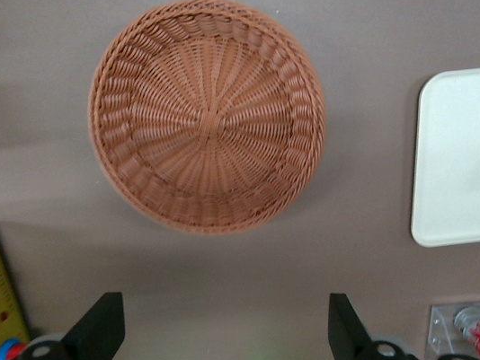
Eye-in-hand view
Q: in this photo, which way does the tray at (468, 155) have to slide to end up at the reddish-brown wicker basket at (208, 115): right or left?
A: left
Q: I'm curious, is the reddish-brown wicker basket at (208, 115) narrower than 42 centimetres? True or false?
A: True
